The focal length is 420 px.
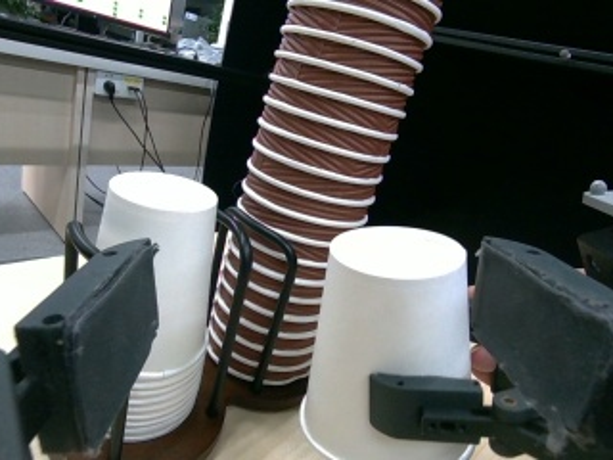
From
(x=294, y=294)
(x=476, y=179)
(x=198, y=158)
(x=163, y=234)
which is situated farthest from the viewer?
(x=198, y=158)

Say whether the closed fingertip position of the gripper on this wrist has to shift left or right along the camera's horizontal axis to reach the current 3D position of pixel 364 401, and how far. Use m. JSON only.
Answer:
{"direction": "right", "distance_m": 0.020}

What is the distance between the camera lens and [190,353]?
22.3cm

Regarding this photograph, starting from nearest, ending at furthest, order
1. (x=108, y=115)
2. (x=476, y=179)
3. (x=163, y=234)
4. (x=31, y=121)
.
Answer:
(x=163, y=234), (x=476, y=179), (x=31, y=121), (x=108, y=115)

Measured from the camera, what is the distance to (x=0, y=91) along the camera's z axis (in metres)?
1.207

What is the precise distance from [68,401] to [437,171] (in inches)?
44.08

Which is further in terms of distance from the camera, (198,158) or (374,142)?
(198,158)

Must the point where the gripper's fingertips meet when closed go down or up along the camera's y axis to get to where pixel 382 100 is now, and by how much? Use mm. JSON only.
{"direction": "up", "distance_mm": 78}

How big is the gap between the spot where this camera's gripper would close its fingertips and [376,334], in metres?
0.058

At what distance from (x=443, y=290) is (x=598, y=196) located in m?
0.084

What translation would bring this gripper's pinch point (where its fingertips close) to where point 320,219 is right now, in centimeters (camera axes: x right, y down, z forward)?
(0.5, -1.4, 13.4)

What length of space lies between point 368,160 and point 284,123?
0.173ft

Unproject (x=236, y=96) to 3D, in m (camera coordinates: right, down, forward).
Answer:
(-0.239, -0.453, 1.406)

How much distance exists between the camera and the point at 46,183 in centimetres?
162.4

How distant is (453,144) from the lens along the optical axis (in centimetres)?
107.3

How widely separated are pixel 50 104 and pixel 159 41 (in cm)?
84.1

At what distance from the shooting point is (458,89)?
1053mm

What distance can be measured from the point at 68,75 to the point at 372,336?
1520 mm

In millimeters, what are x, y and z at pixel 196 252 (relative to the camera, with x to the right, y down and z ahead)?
(-54, 11, 201)

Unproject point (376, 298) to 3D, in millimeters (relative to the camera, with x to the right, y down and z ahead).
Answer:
(25, 25, 152)

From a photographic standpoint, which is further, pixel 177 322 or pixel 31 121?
pixel 31 121

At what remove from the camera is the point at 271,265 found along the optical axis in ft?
0.852

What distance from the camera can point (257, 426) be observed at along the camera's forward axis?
10.80 inches

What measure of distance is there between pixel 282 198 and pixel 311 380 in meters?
0.107

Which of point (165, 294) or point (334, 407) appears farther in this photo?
point (165, 294)

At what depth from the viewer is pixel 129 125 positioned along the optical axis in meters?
1.518

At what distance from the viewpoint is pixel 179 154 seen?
1.761 m
